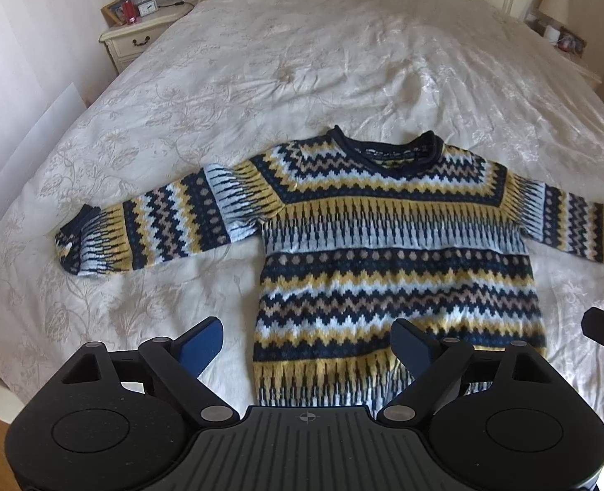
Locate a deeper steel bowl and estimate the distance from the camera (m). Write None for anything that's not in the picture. None
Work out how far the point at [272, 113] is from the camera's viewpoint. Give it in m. ~0.546 m.
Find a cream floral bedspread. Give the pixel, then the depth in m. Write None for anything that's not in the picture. [226, 79], 0.624 m
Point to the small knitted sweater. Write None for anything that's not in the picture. [394, 244]
